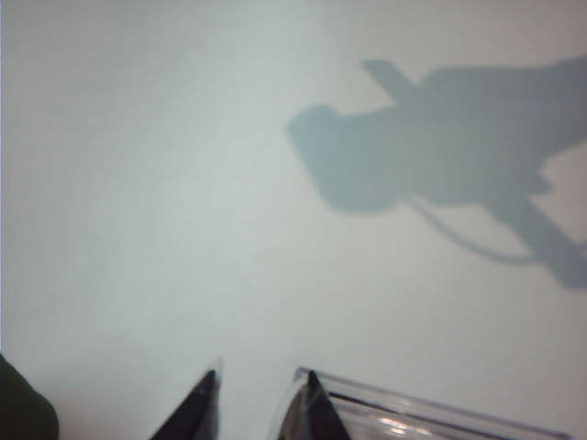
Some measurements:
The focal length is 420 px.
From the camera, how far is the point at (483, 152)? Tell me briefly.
Maybe 22.2 centimetres.
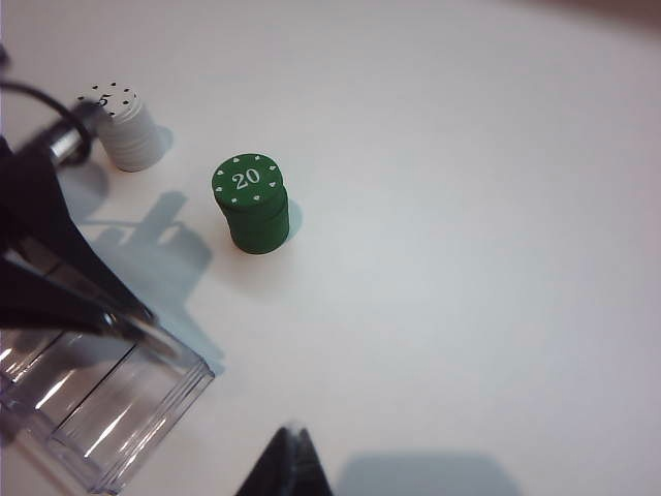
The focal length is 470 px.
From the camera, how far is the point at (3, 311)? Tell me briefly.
Maybe 19.3 centimetres.
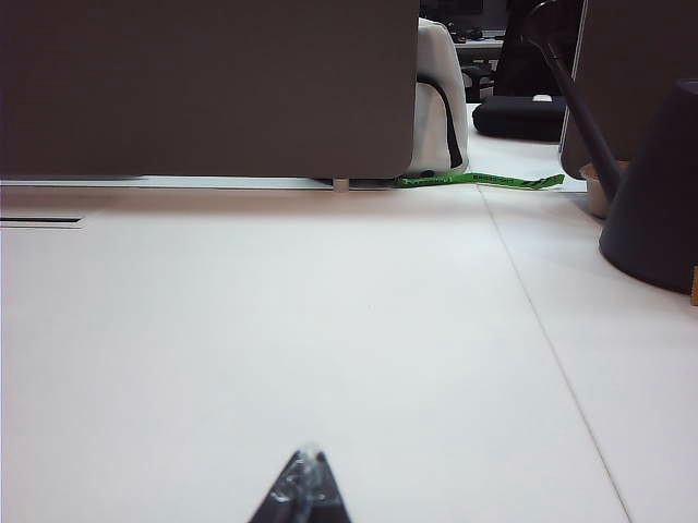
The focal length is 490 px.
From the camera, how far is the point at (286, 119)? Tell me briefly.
Maybe 67.2 centimetres.
